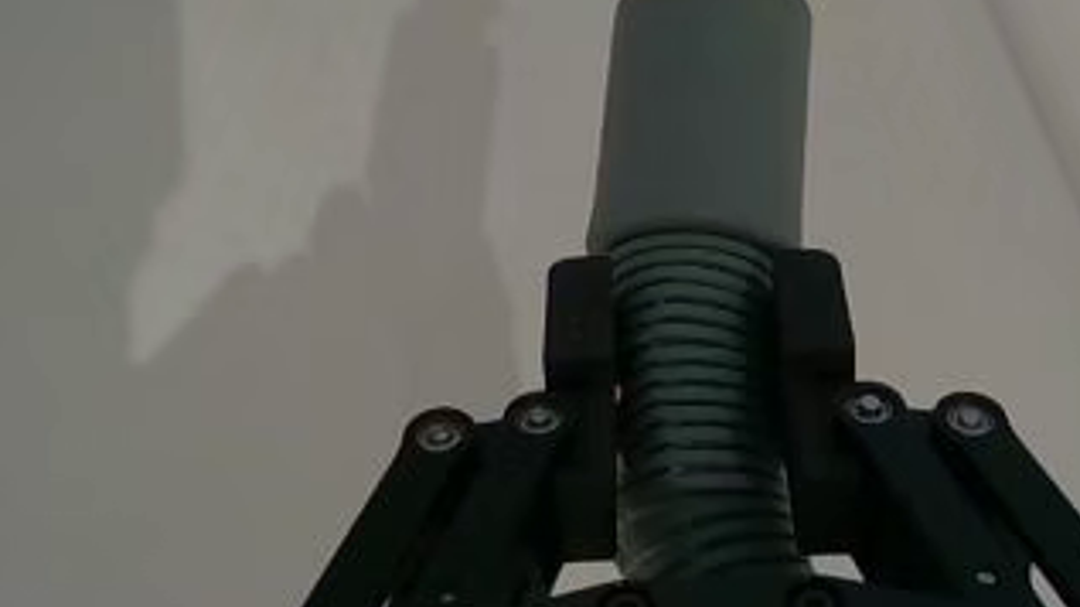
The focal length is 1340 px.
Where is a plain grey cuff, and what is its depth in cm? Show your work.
Position in the image: (706, 104)
Opposite edges: (606, 104), (804, 114)
Size in the image = sqrt((804 - 606)^2 + (114 - 104)^2) = 198 px
Physical size ≈ 2.6 cm
Depth = focal length * physical size / size in the image = 1340 * 2.6 / 198 = 17.6 cm
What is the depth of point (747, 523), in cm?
15.4
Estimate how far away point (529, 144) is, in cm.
29.8
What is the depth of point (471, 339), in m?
0.272
